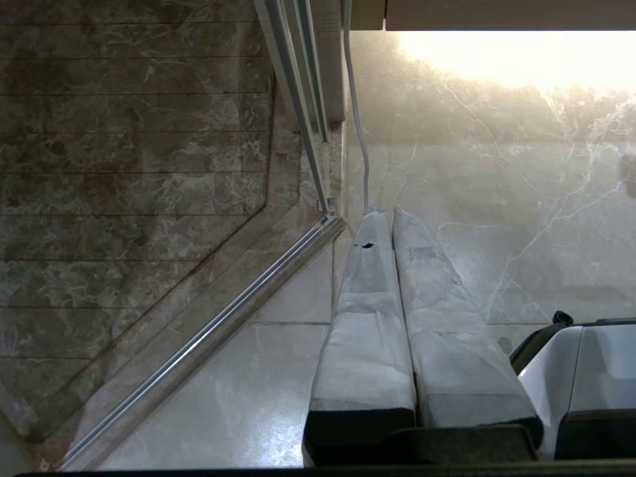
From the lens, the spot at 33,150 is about 0.783 m away.
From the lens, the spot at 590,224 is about 0.692 m away.
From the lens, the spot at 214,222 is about 0.719 m away.
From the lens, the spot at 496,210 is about 0.713 m away.
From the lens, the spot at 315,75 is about 0.544 m away.
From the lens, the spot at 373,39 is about 0.823 m away.
